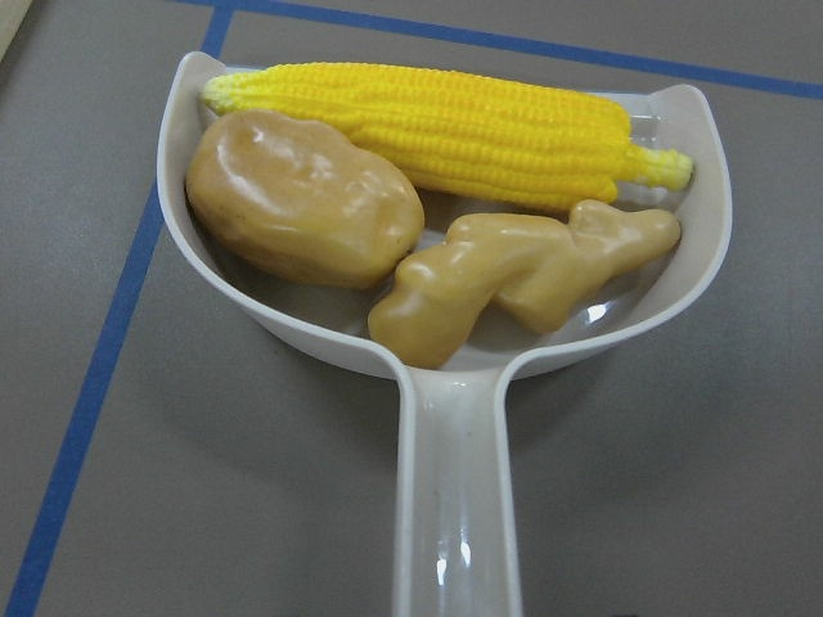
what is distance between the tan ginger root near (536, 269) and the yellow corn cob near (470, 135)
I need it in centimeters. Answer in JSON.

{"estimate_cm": 5.9}

